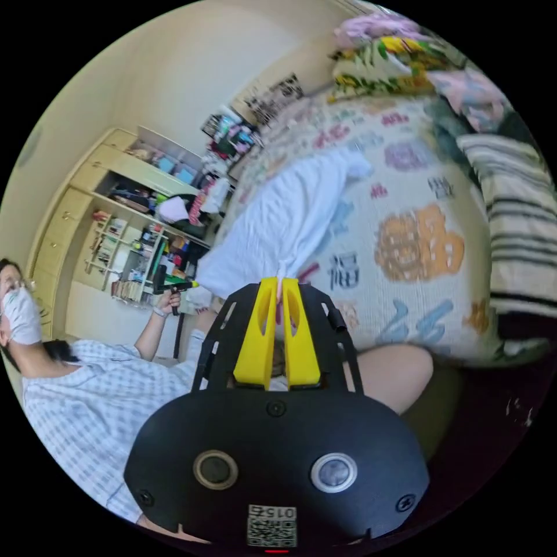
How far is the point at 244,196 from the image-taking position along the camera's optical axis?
3.321ft

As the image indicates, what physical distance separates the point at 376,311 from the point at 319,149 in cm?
71.0

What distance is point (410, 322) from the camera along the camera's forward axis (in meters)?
0.23

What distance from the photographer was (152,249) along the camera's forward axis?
78.00 inches

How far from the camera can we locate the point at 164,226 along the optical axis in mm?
2049

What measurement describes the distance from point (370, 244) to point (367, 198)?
14.0 centimetres

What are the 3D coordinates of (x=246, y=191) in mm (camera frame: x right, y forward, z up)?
(-229, 1017, 632)

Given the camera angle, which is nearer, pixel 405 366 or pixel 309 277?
pixel 405 366

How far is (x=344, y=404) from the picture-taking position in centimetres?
4.4

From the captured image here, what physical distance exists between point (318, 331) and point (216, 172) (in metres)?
2.53

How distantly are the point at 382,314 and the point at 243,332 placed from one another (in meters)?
0.28

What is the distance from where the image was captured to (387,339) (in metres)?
0.25

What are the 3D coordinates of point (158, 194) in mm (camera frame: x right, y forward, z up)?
(-1932, 1934, 1388)

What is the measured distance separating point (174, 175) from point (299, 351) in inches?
134.01

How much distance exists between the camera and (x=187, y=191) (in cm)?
220.7

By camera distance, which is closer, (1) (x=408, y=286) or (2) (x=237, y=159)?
(1) (x=408, y=286)

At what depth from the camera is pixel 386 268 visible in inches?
11.22

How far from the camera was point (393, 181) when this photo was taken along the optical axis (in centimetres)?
30.9

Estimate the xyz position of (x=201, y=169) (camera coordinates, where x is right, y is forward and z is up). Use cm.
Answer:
(-138.8, 229.0, 199.4)

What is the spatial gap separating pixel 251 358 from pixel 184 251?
8.960ft

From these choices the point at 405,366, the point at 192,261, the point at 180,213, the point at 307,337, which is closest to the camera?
the point at 307,337

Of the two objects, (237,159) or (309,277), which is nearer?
(309,277)

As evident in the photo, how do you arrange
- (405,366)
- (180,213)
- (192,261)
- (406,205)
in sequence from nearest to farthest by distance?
(405,366) → (406,205) → (180,213) → (192,261)
